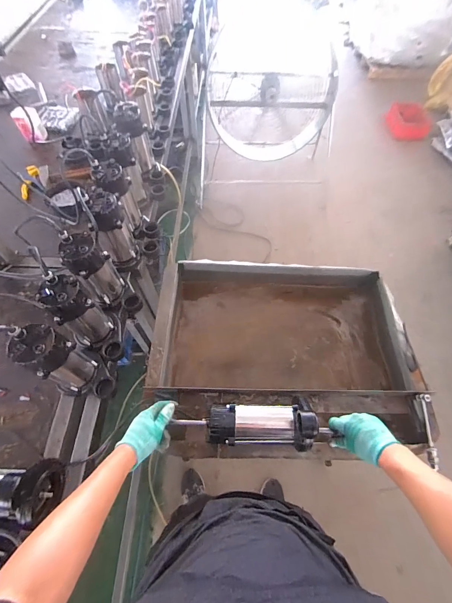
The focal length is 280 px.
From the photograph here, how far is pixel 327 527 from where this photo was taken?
1230mm

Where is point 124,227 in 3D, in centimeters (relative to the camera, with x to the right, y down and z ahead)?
(-29.1, -21.2, 83.3)

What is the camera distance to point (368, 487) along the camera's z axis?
1.186 m

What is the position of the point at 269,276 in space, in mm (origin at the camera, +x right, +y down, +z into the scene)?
(161, -89, 1029)

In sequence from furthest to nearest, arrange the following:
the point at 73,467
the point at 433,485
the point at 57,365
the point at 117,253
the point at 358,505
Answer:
1. the point at 358,505
2. the point at 117,253
3. the point at 73,467
4. the point at 57,365
5. the point at 433,485

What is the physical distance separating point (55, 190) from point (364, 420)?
121.7cm

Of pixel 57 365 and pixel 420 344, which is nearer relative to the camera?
pixel 57 365

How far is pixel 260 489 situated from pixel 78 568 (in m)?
1.030

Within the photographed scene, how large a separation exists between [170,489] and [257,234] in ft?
5.534

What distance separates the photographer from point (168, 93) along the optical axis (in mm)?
1391

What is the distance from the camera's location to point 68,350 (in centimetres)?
60.2

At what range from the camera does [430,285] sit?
1794 mm

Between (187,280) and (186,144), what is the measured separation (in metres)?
1.730

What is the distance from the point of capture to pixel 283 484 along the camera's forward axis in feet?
4.260

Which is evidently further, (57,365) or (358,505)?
(358,505)

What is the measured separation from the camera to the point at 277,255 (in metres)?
2.109

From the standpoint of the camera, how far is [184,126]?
2178 mm

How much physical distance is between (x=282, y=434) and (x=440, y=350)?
155.7 cm

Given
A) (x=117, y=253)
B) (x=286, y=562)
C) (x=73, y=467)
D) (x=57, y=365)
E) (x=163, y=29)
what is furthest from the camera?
(x=163, y=29)

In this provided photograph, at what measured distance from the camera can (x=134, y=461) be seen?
0.520m

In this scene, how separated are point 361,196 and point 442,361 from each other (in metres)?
1.339

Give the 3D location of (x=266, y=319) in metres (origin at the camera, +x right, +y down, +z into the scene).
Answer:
(0.148, 0.067, 1.017)

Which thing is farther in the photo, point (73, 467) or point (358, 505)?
point (358, 505)
